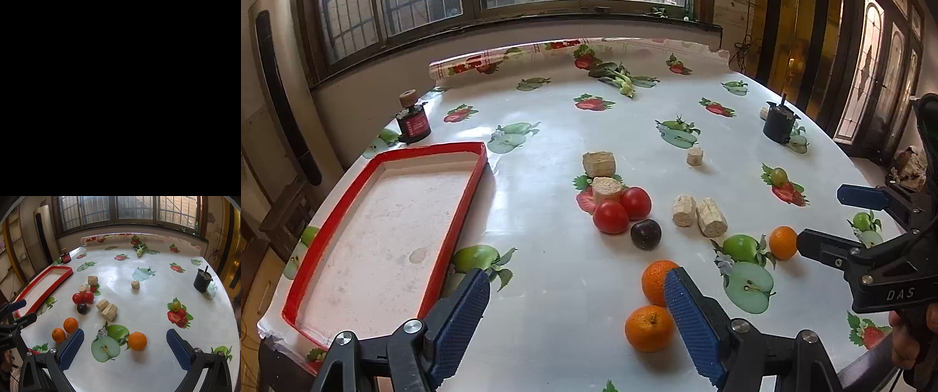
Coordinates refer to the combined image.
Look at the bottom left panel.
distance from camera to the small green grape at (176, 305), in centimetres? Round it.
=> About 21 cm.
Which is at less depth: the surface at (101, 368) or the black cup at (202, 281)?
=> The surface at (101, 368).
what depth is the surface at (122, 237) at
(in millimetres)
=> About 620 mm.
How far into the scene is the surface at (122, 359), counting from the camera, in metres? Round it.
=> About 0.16 m.
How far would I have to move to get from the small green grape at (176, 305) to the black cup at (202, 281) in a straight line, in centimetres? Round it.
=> About 16 cm.
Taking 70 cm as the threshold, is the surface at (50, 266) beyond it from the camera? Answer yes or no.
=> No.
